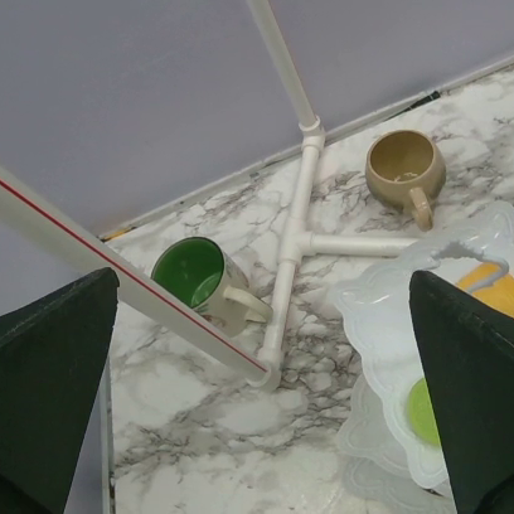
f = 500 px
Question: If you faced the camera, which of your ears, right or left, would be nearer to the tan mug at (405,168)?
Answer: left

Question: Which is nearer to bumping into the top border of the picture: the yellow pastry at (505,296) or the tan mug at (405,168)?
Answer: the tan mug

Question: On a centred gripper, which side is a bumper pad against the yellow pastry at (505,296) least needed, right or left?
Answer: left

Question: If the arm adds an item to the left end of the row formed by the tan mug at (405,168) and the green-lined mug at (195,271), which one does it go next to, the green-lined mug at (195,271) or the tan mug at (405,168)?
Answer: the green-lined mug

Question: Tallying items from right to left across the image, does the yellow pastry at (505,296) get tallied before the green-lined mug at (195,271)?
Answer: yes

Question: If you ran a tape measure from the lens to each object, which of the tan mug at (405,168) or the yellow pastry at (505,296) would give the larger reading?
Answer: the tan mug

